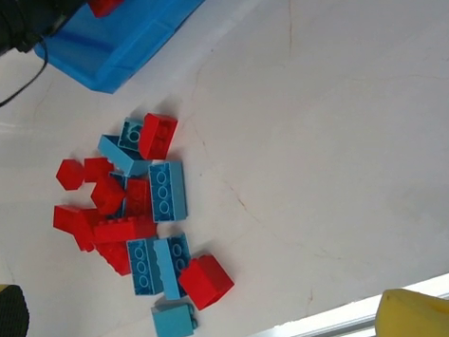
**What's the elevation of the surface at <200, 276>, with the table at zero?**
It's 3.1 centimetres up.

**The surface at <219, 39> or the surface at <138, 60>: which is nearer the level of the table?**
The surface at <219, 39> is lower.

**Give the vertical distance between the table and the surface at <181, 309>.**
It's 1.8 centimetres up.

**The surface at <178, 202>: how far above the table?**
It's 1.6 centimetres up.

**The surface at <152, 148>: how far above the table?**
Its height is 2.7 centimetres.

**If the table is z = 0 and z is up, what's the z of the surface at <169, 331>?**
Its height is 3.1 centimetres.

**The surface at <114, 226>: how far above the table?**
Its height is 5.7 centimetres.

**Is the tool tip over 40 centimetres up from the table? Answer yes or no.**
no

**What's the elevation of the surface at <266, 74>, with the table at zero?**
It's 0.0 centimetres up.

